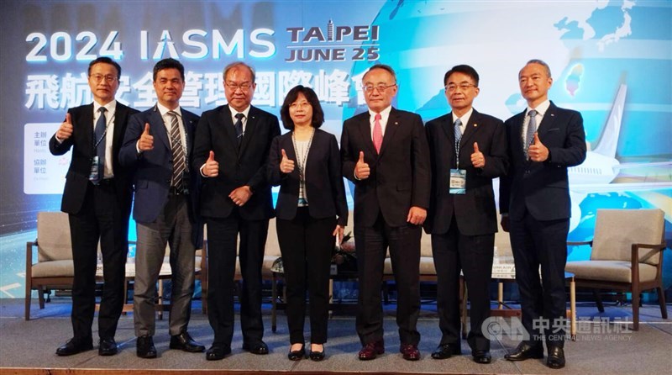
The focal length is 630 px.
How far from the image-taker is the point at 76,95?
6242 mm

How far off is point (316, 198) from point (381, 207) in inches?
14.2

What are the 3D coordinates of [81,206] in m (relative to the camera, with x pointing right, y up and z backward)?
(-1.45, -0.11, -3.57)

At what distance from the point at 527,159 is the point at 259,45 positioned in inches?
136

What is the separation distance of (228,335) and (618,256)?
3.51 meters

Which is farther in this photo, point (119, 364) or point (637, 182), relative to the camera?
point (637, 182)

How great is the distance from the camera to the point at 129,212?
12.3 feet

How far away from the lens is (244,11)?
612 cm

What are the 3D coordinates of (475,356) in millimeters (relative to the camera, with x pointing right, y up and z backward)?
(762, -927, -3428)

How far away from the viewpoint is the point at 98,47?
6.23 metres

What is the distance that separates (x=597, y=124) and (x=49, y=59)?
5.39 meters

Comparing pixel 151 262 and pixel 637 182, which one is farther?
pixel 637 182

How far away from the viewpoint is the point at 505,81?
588 centimetres

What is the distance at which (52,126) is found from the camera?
626cm

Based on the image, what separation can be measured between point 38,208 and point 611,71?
225 inches

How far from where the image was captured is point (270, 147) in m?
3.62

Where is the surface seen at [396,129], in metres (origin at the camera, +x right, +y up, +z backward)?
(0.34, 0.32, -3.46)

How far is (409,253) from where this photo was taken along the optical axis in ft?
11.3

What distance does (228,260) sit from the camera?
3582mm

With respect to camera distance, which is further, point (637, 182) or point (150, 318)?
point (637, 182)

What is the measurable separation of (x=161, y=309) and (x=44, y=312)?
4.17ft
